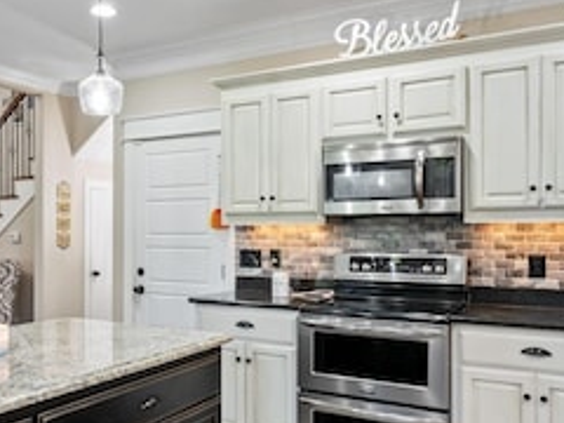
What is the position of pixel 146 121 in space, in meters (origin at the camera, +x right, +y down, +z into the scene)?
(-1.13, -0.73, 5.24)

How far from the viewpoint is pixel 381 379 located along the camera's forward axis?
140 inches

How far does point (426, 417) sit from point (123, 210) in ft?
9.86

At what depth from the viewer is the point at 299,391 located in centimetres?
373

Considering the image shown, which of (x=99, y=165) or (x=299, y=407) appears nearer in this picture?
(x=299, y=407)

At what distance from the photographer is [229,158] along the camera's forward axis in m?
4.45

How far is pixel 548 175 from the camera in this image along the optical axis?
11.7ft

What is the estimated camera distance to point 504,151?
3.70 m

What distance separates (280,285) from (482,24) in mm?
2011

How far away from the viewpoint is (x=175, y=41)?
16.2 feet

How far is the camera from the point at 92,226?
701 centimetres

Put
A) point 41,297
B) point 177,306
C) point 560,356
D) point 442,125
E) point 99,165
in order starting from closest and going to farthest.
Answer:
point 560,356 < point 442,125 < point 177,306 < point 41,297 < point 99,165

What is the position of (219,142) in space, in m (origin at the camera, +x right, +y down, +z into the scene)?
(-0.50, -0.51, 4.93)

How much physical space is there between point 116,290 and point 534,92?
3.47 metres

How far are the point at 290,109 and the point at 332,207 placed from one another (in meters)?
0.71

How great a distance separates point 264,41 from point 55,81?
2.32 metres

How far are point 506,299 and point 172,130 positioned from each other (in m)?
2.73

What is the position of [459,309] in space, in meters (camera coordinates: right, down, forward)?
(0.98, 0.56, 3.79)

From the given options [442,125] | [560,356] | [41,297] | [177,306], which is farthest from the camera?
[41,297]

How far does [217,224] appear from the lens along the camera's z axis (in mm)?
4817

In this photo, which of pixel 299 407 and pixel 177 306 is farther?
pixel 177 306

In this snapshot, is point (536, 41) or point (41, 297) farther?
point (41, 297)

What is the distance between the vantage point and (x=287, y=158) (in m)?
4.27
